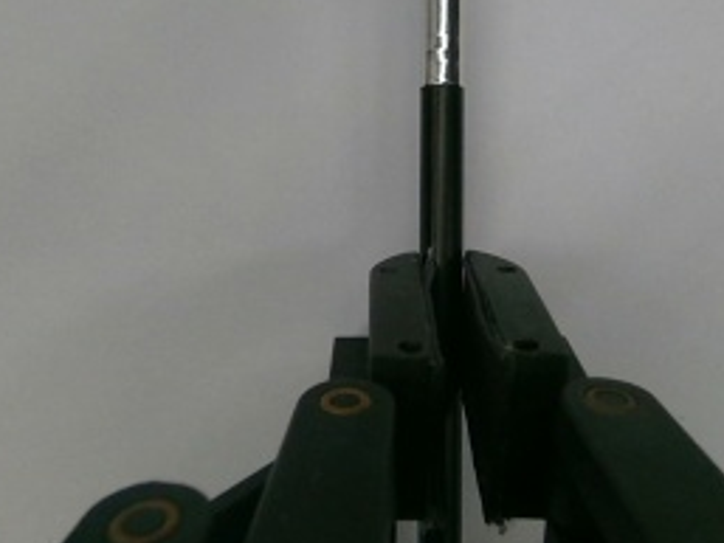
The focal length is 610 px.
Operator: What's the camera depth reading for point x=516, y=99? (Unit: centimeters)
Robot: 12.4 centimetres
Operator: Which is the closer of the two, point x=612, y=519 or the brush at pixel x=438, y=144?
Robot: Point x=612, y=519
Operator: Point x=604, y=32 — depth? (Unit: centimeters)
Robot: 12.4 centimetres
Operator: the depth at point x=626, y=80? (Unit: centimeters)
Robot: 12.3 centimetres
